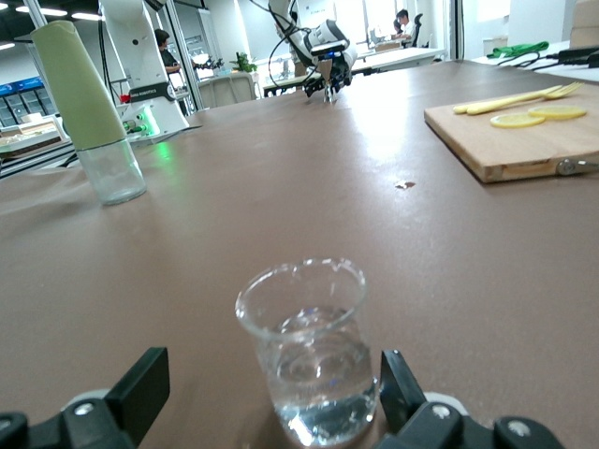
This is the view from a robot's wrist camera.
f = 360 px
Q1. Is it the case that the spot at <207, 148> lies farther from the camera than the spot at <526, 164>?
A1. Yes

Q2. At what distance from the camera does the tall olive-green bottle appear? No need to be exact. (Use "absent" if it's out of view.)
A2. 472 mm

